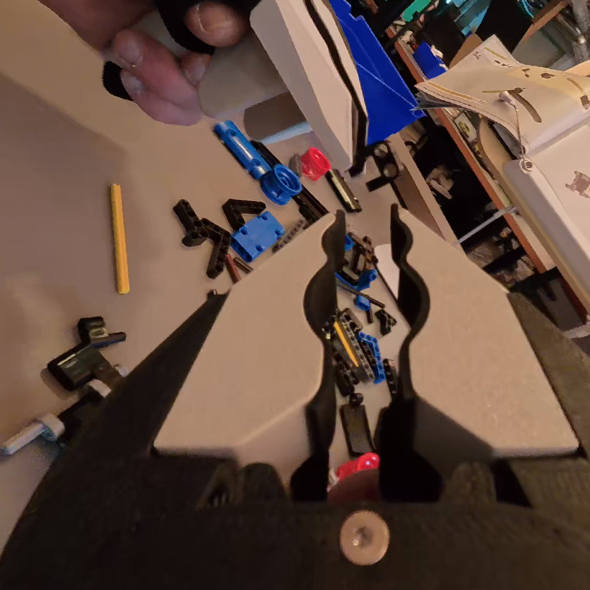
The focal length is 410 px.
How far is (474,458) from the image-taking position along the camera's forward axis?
0.209 feet

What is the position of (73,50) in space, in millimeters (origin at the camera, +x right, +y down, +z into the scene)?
(-146, -170, 298)

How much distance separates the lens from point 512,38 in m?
1.668

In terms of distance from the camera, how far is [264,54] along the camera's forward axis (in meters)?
0.154

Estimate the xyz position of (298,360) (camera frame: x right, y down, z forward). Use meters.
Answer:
(0.002, 0.012, 0.080)

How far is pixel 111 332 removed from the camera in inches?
8.62

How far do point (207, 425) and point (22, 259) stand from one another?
0.177 metres

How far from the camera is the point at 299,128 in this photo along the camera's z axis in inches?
7.15

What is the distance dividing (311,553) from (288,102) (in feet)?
0.587

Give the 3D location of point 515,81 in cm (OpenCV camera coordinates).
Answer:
(24.3, -23.5, 39.3)

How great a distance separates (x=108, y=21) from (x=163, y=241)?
0.381 feet

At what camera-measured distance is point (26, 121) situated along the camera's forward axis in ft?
0.805

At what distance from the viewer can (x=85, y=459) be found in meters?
0.071

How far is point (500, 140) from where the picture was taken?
369mm

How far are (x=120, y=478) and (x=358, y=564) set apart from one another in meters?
0.036

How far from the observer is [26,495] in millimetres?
172
